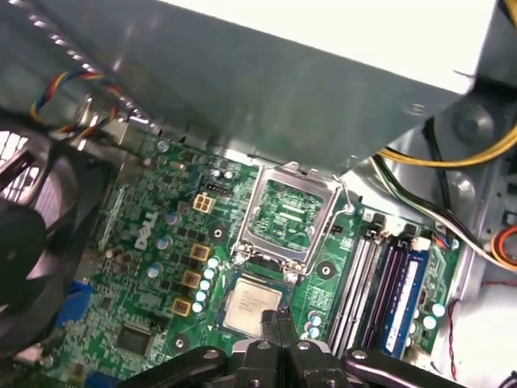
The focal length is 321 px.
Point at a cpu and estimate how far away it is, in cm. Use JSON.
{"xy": [253, 306], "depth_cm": 20.4}
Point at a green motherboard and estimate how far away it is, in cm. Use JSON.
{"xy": [146, 267], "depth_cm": 21.3}
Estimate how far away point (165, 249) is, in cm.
21.4
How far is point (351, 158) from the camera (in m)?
0.155
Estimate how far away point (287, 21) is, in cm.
7.7
